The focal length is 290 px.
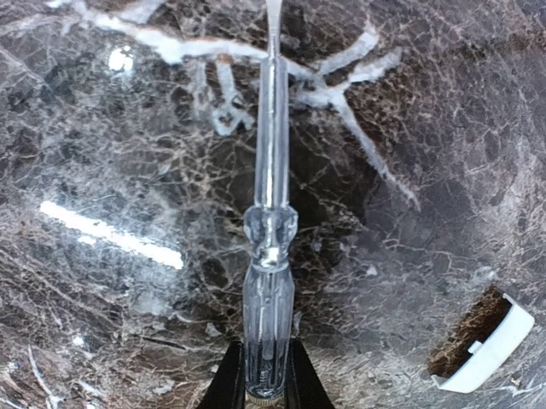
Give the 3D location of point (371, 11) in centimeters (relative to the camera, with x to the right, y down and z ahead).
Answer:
(3.1, -5.6, 6.8)

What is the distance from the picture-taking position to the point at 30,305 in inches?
3.78

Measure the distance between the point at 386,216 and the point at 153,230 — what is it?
73 millimetres

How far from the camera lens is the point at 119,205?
0.274 ft

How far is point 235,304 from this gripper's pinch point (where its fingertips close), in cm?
2.1

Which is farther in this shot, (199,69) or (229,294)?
(229,294)

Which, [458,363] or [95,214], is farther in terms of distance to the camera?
[458,363]

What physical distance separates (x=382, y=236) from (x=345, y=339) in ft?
0.145

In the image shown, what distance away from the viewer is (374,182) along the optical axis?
3.28 inches

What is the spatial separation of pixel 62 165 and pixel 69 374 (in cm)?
11.0

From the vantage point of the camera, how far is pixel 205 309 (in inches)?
3.75

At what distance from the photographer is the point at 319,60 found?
0.238 ft

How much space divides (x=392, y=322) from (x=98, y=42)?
14.0cm

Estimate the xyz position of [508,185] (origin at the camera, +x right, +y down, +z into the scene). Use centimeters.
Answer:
(9.2, -0.8, 8.4)

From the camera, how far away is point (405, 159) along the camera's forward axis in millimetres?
81

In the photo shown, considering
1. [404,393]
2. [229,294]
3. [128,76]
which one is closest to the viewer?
[128,76]

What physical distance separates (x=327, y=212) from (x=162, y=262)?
0.054 metres

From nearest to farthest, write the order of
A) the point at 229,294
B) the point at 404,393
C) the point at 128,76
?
1. the point at 128,76
2. the point at 229,294
3. the point at 404,393

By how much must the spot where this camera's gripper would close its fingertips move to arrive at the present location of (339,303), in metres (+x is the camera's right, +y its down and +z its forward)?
(0.026, -0.018, 0.002)

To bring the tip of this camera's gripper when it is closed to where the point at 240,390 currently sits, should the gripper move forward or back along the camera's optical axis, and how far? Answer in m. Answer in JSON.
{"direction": "back", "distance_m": 0.029}

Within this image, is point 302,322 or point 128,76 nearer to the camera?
point 128,76

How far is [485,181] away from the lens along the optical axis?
0.084 m

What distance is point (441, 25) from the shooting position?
2.68 inches

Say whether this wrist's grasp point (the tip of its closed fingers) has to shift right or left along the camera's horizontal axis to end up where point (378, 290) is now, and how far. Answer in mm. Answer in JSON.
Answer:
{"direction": "right", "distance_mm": 40}

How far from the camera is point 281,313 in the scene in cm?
7.9

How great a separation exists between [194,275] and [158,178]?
0.033 meters

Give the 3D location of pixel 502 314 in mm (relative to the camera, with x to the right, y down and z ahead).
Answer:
(117, 54, 104)
